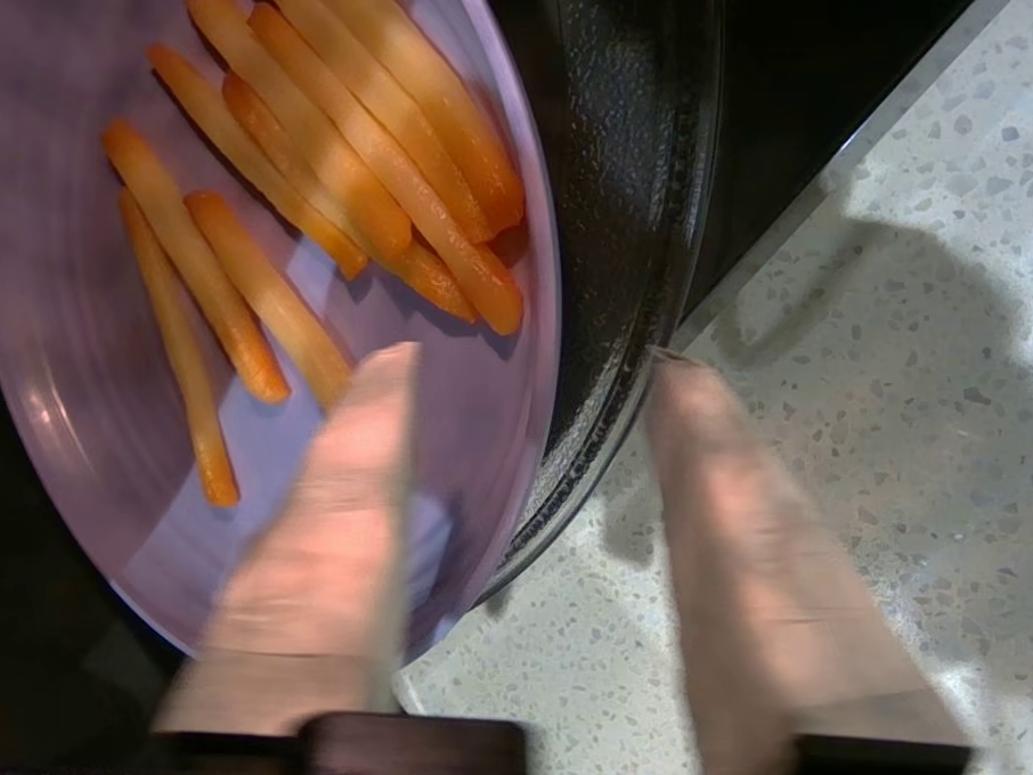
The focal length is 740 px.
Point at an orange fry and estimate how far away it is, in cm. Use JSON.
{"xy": [145, 174], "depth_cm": 16.7}
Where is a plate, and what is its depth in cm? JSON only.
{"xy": [54, 78], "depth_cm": 15.8}
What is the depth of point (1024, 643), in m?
0.164
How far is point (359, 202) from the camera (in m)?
0.130
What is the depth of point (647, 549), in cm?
21.3
